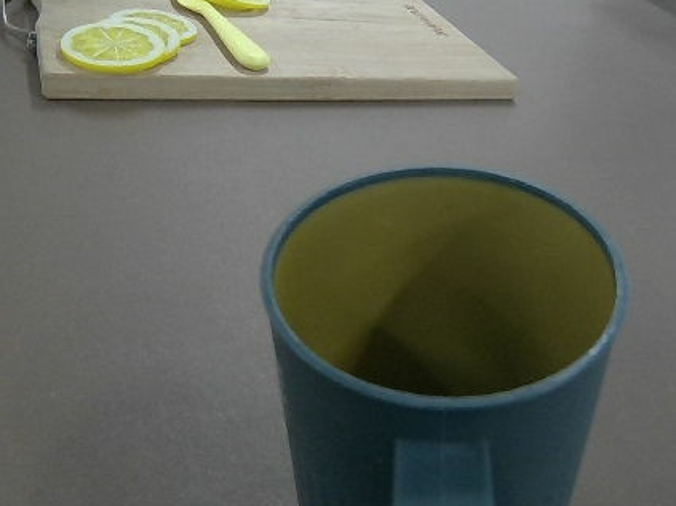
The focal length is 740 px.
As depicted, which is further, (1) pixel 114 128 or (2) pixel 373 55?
(2) pixel 373 55

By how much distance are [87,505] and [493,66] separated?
1.420ft

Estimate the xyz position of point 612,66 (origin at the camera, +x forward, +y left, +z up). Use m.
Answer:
(0.659, -0.251, 0.171)

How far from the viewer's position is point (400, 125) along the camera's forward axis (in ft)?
1.581

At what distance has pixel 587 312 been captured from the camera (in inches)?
7.26

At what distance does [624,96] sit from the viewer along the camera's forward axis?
0.601 m

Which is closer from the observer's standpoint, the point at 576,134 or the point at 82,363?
the point at 82,363

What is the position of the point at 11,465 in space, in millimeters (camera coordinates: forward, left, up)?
(239, 100, -65)

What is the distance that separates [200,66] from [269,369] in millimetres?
242

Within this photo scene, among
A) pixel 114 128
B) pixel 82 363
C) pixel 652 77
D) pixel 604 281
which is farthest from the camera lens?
pixel 652 77

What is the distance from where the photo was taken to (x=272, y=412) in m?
0.272

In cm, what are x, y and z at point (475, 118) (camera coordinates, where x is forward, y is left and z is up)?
(51.0, -9.6, 9.4)

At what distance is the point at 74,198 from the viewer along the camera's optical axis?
35.7 cm

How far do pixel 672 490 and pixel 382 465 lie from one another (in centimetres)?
16.4

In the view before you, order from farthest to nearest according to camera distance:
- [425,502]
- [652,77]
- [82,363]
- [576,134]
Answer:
[652,77] → [576,134] → [82,363] → [425,502]

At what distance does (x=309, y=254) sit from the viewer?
0.647 ft

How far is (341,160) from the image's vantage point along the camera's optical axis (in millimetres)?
431

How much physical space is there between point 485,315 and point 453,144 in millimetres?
273

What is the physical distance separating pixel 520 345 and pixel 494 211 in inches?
1.58

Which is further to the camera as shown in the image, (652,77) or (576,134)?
(652,77)

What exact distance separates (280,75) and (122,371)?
0.252 m

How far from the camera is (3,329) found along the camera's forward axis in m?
0.284

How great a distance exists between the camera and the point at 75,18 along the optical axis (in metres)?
0.489
